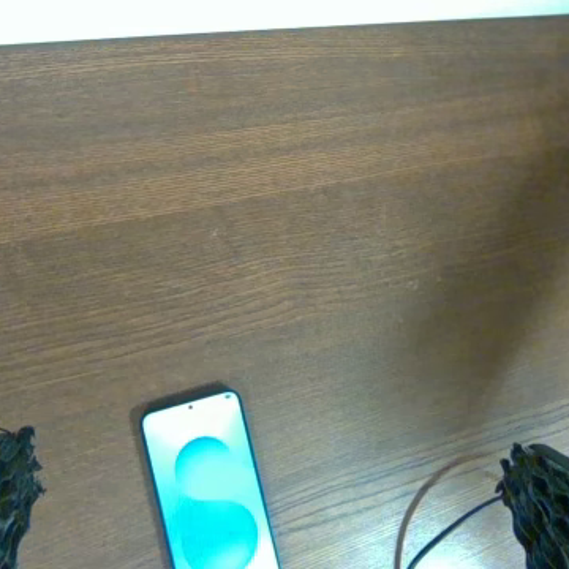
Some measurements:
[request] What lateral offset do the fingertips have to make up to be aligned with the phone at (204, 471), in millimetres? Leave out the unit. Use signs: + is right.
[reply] -55
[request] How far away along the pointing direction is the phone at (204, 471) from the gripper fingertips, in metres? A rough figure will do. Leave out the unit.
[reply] 0.21
